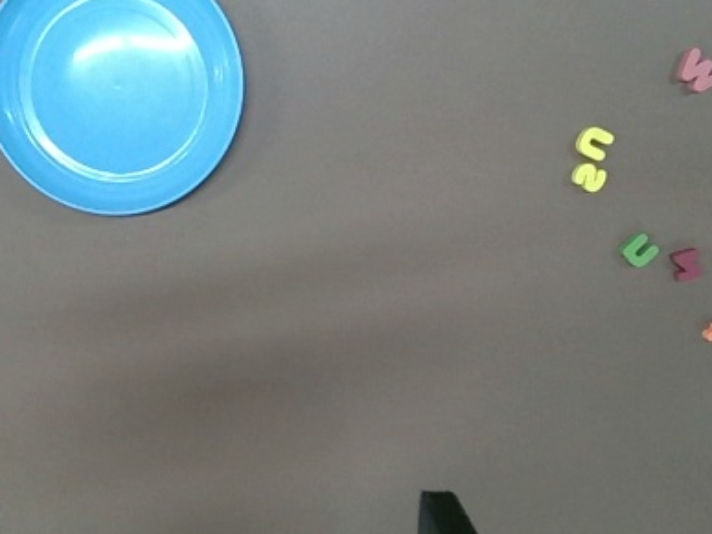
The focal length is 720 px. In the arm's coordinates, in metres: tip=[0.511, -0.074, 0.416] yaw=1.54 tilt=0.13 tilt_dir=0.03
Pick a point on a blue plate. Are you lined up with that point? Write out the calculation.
Blue plate: at (109, 59)
Where the gripper would land: (238, 204)
Offset right in the image ≈ -0.098 m
Offset up in the image ≈ 0.115 m
Image right, in the arm's axes = (cos(yaw), sin(yaw)) = (cos(1.54), sin(1.54)) = (0.031, 1.000)
Image up, in the arm's axes = (-sin(yaw), cos(yaw)) = (-1.000, 0.031)
Move = offset right × image right + offset up × image up = -0.098 × (0.031, 1.000) + 0.115 × (-1.000, 0.031) = (-0.118, -0.094) m
Goal = tip + move = (0.511, -0.074) + (-0.118, -0.094) = (0.393, -0.168) m
Distance to move = √((-0.118)² + (-0.094)²) = 0.151 m
Lined up (within 0.02 m)? 0.151 ≥ 0.02, so no
